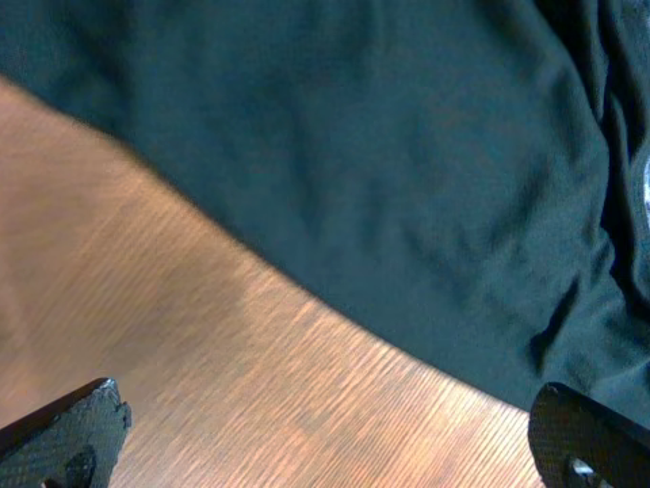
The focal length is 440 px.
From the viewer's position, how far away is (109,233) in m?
0.152

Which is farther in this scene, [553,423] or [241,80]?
[241,80]

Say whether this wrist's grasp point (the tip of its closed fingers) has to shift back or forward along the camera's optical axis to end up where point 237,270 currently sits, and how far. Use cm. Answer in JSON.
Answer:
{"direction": "forward", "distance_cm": 6.8}

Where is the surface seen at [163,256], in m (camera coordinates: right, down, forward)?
(-0.058, 0.005, 0.157)

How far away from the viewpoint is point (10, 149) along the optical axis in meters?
0.142

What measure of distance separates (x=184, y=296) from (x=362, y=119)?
0.302 ft

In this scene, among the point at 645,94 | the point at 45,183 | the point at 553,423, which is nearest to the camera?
the point at 553,423

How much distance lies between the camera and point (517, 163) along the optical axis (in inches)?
7.03

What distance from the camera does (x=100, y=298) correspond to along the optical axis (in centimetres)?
15.5

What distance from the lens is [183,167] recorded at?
15.4 cm

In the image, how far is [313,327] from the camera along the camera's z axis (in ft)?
0.565

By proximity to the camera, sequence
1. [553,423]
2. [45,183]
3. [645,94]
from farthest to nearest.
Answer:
[645,94]
[45,183]
[553,423]

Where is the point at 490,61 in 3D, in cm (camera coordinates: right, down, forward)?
(6.5, -7.1, 17.0)

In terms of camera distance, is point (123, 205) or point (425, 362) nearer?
point (123, 205)

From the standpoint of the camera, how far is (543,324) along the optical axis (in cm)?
19.3

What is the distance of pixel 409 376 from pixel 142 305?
0.109 meters

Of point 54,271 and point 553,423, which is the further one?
point 54,271

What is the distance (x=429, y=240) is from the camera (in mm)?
176

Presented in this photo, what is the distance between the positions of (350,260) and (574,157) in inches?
4.12

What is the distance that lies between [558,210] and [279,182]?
0.118 m

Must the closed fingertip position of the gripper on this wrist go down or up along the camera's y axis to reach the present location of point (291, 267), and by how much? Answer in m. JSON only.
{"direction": "up", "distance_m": 0.026}

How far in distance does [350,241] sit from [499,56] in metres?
0.093

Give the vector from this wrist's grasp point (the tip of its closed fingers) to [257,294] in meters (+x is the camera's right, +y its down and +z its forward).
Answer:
(-0.025, -0.015, 0.071)

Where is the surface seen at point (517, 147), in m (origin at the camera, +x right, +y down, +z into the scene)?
(0.078, -0.039, 0.177)

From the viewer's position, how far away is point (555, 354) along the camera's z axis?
19.6 cm

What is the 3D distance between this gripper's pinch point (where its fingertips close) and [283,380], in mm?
83

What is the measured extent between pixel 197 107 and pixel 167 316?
7.5 centimetres
